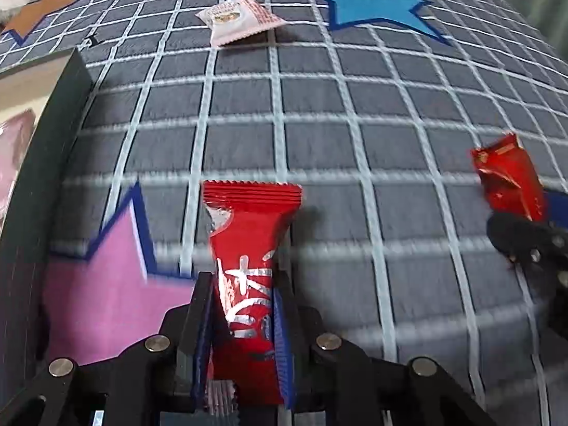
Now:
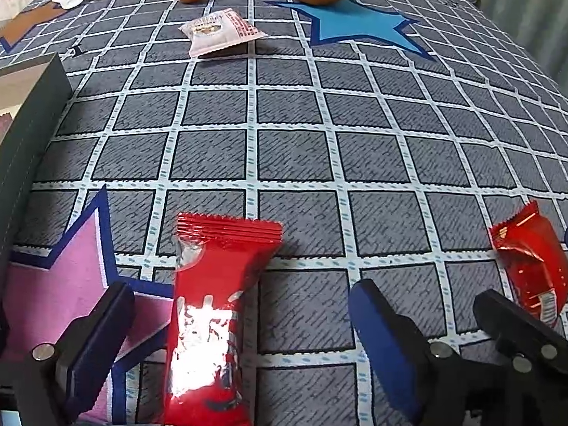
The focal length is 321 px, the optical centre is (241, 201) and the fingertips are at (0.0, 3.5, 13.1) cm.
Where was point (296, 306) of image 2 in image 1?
[326, 284]
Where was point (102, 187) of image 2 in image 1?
[134, 180]
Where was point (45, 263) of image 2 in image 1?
[84, 258]
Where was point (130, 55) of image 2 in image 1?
[149, 44]
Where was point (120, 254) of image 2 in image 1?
[159, 246]
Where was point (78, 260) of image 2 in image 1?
[117, 253]
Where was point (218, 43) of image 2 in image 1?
[238, 31]
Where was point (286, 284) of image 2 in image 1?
[317, 264]
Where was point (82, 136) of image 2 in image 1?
[109, 130]
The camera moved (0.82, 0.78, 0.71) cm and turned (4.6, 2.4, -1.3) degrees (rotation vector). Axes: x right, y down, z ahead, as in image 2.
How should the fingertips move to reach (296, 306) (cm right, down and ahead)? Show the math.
In image 1: (326, 284)
Lens distortion: too large to triangulate
Depth by eye ~ 11.6 cm
Right of the camera ~ 2.1 cm
Down from the camera ~ 4.0 cm
Offset = (right, down, depth) - fingertips = (2.1, 4.0, 11.6) - (0.0, 3.5, 13.1) = (2.1, 0.5, -1.5) cm
Between the fingers? maybe
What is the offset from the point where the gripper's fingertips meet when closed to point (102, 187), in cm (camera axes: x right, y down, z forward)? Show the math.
In image 1: (134, 180)
Lens distortion: too large to triangulate
Depth by eye ~ 14.9 cm
Right of the camera ~ -6.9 cm
Down from the camera ~ -0.7 cm
Offset = (right, down, depth) - fingertips = (-6.9, -0.7, 14.9) - (0.0, 3.5, 13.1) = (-6.9, -4.2, 1.8) cm
Between the fingers? no
